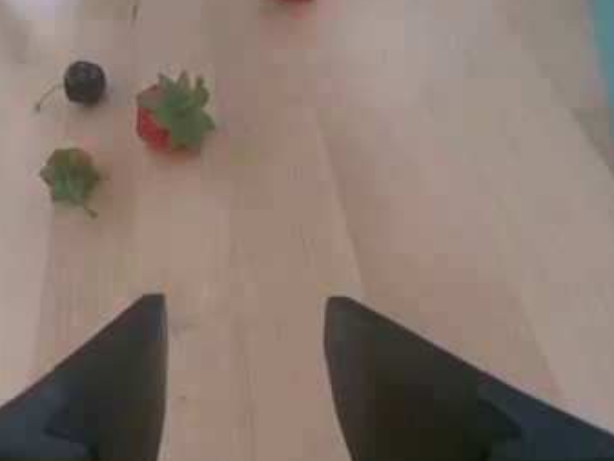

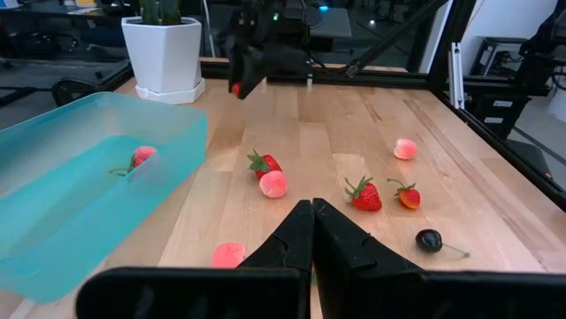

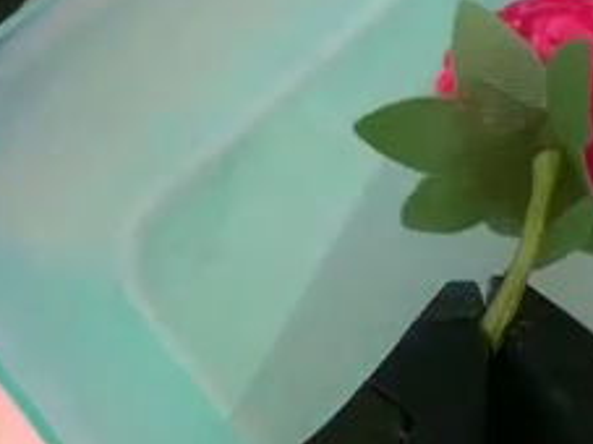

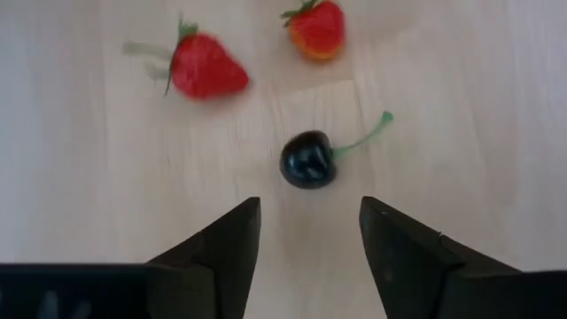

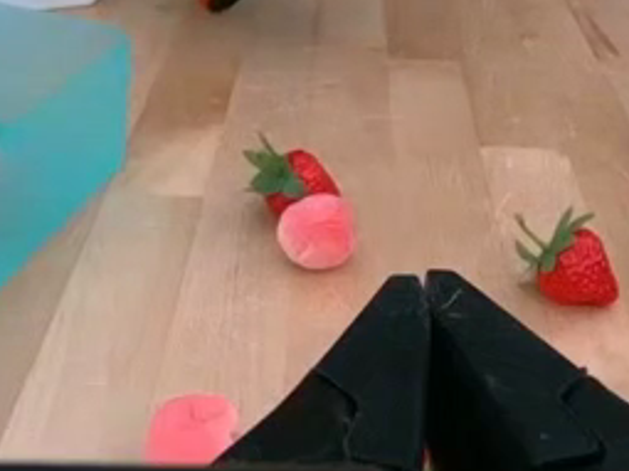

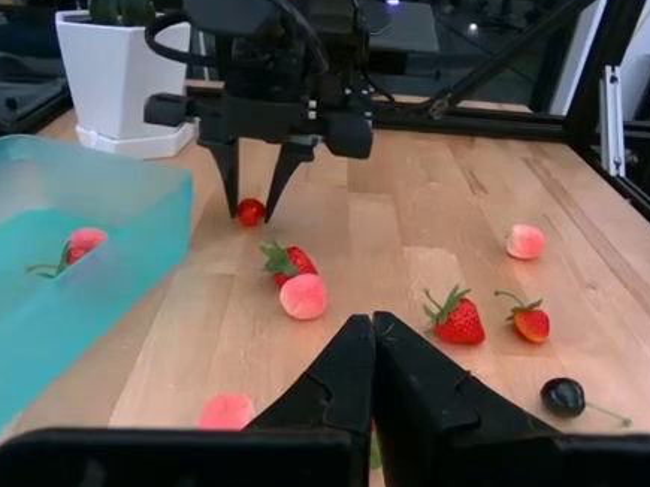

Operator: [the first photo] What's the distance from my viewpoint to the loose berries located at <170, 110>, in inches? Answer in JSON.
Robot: {"answer_in": 10.6}
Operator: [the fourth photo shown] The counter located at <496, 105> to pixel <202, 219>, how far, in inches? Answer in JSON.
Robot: {"answer_in": 6.0}
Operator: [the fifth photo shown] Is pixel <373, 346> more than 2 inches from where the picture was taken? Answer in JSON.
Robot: {"answer": true}
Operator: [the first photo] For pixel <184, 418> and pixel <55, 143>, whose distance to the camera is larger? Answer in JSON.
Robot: {"answer": "pixel <55, 143>"}
